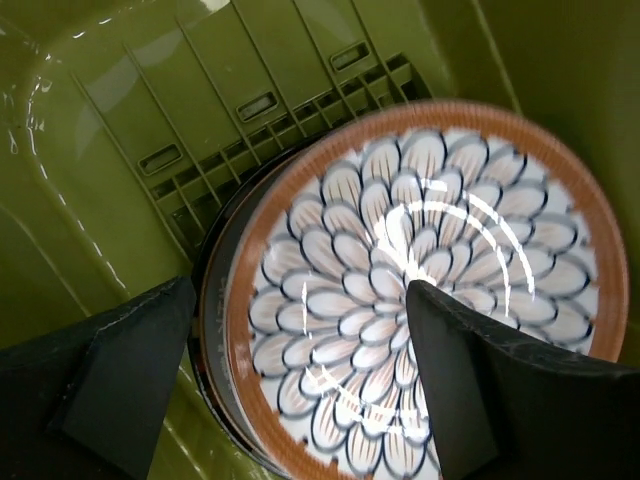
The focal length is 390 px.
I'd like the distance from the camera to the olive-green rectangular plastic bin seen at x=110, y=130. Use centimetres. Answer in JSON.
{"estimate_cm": 21}
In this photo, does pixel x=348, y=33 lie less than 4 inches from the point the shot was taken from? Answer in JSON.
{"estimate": false}
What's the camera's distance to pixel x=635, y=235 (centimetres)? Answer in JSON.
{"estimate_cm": 18}
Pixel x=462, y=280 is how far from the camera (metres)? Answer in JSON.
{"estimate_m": 0.19}
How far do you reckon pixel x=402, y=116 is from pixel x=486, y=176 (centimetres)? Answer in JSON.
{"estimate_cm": 5}
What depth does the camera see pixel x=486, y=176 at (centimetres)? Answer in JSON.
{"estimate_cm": 18}
